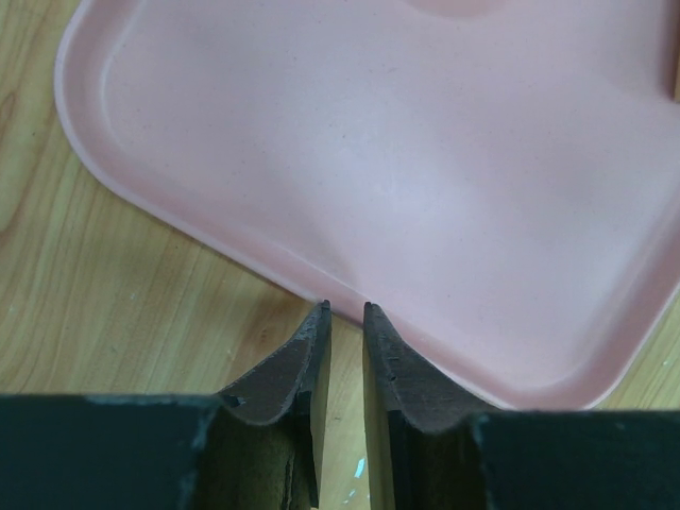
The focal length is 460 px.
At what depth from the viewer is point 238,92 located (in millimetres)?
149

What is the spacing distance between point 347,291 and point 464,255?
0.046m

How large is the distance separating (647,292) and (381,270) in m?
0.117

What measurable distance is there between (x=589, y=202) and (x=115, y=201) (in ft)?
0.561

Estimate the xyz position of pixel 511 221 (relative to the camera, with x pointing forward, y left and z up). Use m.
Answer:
(0.171, -0.065, 0.013)

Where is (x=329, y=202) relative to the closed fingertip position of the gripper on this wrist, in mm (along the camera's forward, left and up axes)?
(9, 6, 37)

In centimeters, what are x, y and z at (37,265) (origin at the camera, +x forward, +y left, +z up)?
(14.6, 9.5, -0.3)

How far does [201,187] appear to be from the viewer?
0.496ft

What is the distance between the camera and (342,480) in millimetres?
176

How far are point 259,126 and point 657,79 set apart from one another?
15.3 centimetres

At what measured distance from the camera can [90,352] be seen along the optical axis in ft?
0.502

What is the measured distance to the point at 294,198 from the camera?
15.6 centimetres

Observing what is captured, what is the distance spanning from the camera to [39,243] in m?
0.146

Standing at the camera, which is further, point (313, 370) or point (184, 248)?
point (184, 248)

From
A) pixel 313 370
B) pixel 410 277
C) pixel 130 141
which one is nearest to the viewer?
pixel 313 370

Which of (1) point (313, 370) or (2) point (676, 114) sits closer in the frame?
(1) point (313, 370)

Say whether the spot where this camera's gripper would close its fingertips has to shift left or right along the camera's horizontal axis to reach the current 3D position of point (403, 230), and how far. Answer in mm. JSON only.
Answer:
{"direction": "right", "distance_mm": 20}

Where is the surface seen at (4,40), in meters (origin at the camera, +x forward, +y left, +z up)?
(0.136, 0.098, 0.063)

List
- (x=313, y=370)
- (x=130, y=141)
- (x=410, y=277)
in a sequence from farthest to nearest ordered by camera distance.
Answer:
(x=410, y=277)
(x=130, y=141)
(x=313, y=370)

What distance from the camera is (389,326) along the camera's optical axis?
120 millimetres

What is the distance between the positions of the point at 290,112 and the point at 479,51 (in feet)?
0.229

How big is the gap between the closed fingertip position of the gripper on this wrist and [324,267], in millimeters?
20

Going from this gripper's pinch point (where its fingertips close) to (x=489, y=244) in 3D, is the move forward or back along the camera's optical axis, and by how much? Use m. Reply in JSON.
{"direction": "forward", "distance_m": 0.022}

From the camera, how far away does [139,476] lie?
0.031m

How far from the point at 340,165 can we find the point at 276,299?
5.1 cm

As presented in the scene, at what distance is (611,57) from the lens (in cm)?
16.8

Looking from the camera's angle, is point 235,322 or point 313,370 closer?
point 313,370
